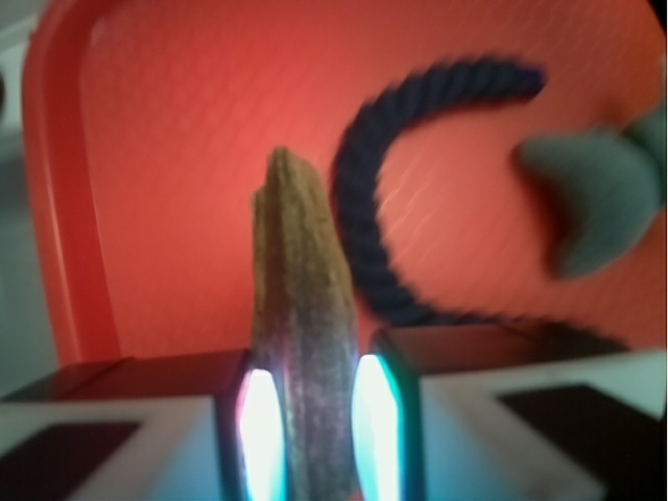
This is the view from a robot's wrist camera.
**Question:** How far from the camera would you say the spot at (170, 241) is in mm?
**Answer:** 133

**Question:** Let me know the depth of the spot at (193, 95). Report lengths in mm.
**Answer:** 134

**Question:** How far is the spot at (550, 52) from where the picture was taken in mm?
**Answer:** 139

**Question:** Distance between the spot at (550, 52) and the spot at (41, 216) please
Report lengths in mm.
**Answer:** 217

**Question:** Range to the spot at (102, 129) in mm?
**Answer:** 133

**Question:** does the camera sit more than 110 millimeters from the spot at (493, 261)
Return a boolean.
**Answer:** True

**Question:** Between the spot at (170, 241) and the spot at (102, 129), what's the distance in mm?
**Answer:** 54

